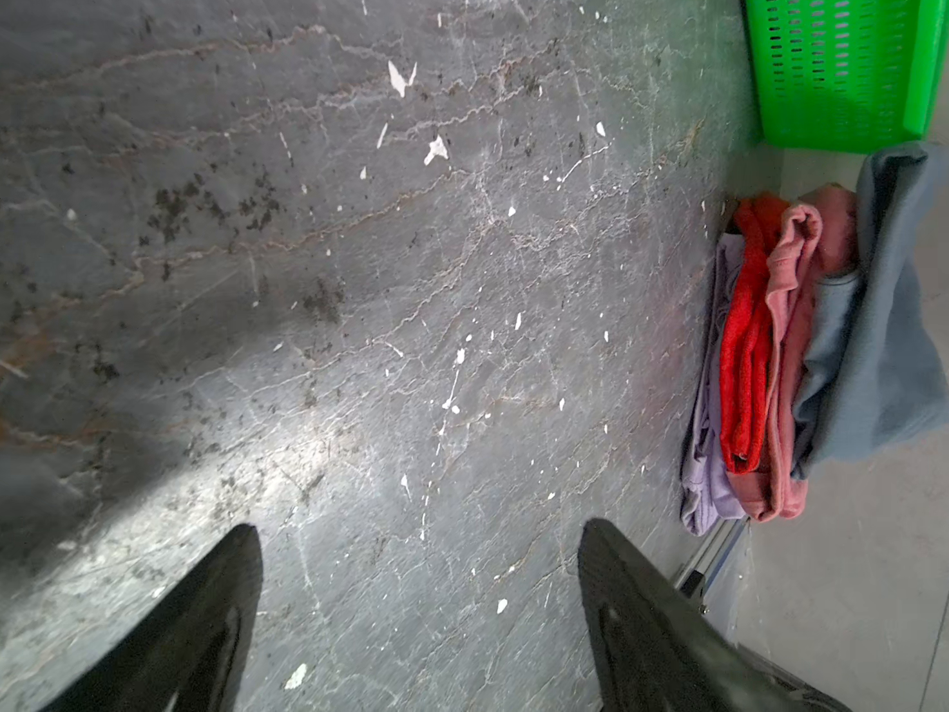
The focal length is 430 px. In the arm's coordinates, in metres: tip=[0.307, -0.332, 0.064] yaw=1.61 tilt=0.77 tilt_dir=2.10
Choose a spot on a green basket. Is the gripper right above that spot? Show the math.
Green basket: at (850, 4)
Where the gripper would land: (309, 470)
Error right in the picture ~ 0.339 m
Error up in the picture ~ 0.203 m
Picture right, in the arm's axes = (cos(yaw), sin(yaw)) = (cos(1.61), sin(1.61)) = (-0.039, 0.999)
Picture up, in the arm's axes = (-sin(yaw), cos(yaw)) = (-0.999, -0.039)
Move = error right * picture right + error up * picture up = 0.339 * (-0.039, 0.999) + 0.203 * (-0.999, -0.039) = (-0.216, 0.331) m
New position = tip + move = (0.307, -0.332) + (-0.216, 0.331) = (0.091, -0.001) m
Distance to move = sqrt((-0.216)**2 + 0.331**2) = 0.395 m
Lined up (within 0.02 m)? 0.395 >= 0.02, so no
